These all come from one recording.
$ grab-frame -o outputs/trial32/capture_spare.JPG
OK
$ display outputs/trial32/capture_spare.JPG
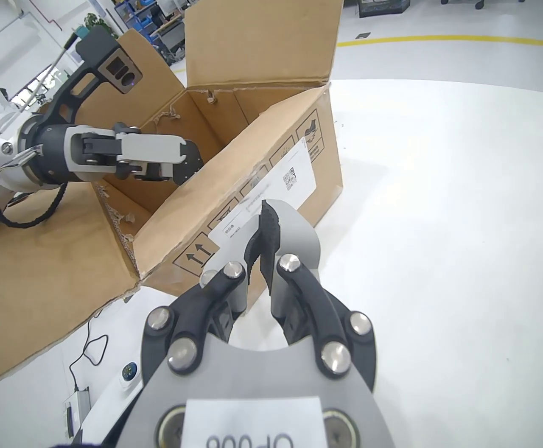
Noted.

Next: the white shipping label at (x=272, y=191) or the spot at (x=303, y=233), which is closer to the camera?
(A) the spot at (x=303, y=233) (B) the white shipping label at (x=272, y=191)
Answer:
A
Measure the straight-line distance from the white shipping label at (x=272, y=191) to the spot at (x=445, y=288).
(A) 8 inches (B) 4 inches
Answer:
A
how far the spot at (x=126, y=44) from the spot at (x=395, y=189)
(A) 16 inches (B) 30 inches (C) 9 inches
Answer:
A
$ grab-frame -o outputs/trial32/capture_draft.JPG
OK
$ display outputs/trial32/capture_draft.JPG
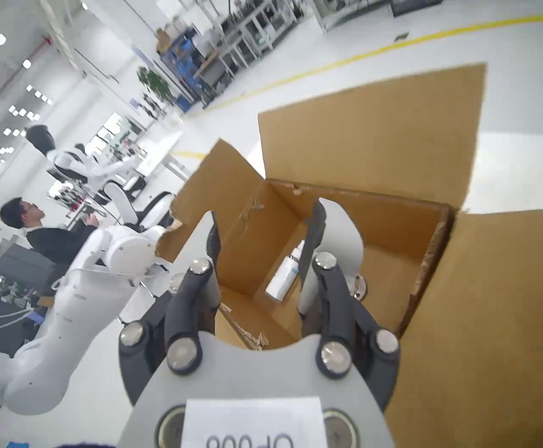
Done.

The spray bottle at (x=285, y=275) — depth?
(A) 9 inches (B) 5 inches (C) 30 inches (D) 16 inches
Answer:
D
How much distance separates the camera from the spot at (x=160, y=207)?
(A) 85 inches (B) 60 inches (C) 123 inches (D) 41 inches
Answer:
A
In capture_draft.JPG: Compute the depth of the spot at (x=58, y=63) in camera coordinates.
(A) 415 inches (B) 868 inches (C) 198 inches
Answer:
C
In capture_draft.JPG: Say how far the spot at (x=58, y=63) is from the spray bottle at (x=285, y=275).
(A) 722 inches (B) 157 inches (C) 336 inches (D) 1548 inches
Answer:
C
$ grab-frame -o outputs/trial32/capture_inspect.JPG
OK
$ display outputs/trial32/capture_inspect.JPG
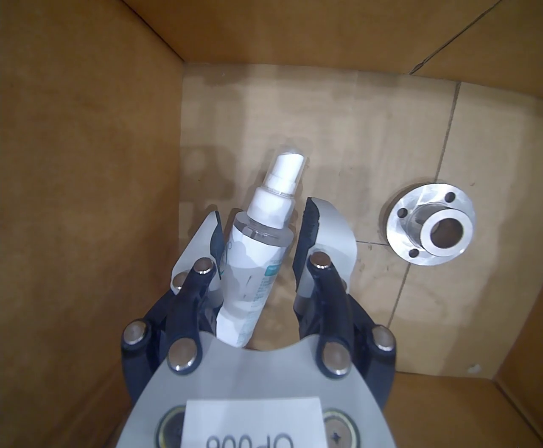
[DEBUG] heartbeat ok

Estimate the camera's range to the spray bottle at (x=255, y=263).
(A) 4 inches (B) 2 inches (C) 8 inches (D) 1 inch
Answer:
A
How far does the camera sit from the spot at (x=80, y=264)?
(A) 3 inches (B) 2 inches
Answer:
A
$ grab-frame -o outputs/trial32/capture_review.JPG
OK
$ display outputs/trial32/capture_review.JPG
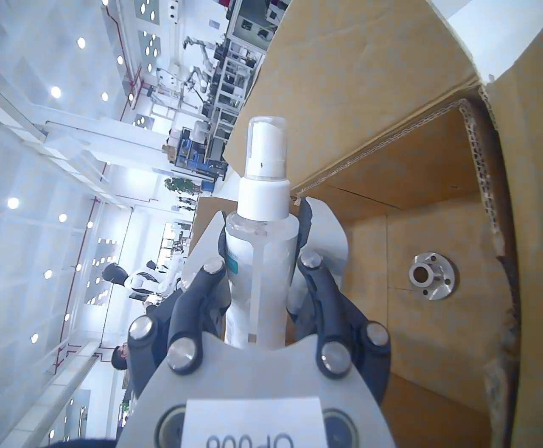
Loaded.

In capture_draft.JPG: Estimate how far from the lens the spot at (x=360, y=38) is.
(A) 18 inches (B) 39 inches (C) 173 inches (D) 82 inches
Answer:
D
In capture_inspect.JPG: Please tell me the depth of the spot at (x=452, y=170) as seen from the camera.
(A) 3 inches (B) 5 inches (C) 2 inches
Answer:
B
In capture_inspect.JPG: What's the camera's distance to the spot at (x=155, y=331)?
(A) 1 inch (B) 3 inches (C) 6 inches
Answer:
B
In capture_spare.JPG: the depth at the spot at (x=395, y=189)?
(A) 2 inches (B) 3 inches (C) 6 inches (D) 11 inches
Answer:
D
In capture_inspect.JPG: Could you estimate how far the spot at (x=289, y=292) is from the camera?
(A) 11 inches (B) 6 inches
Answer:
B
